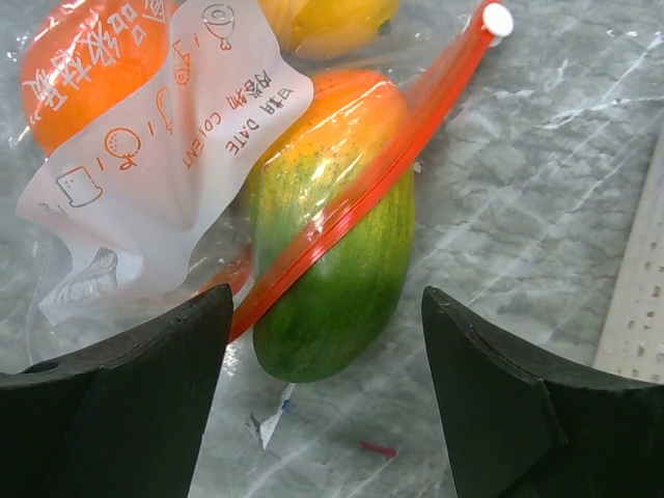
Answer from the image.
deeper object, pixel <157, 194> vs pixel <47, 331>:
pixel <47, 331>
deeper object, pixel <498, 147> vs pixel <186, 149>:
pixel <498, 147>
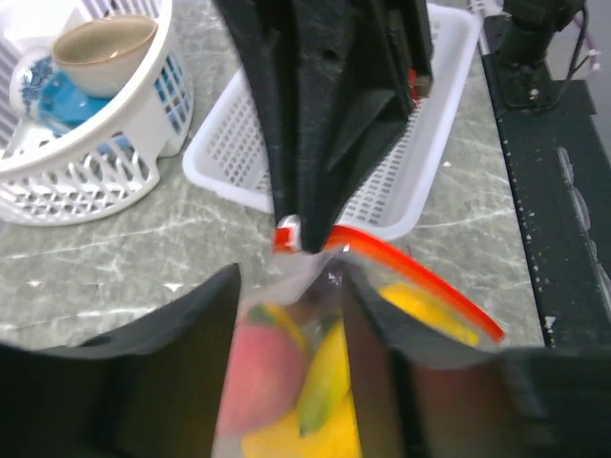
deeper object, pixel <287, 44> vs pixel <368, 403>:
pixel <287, 44>
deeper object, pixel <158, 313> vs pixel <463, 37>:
pixel <463, 37>
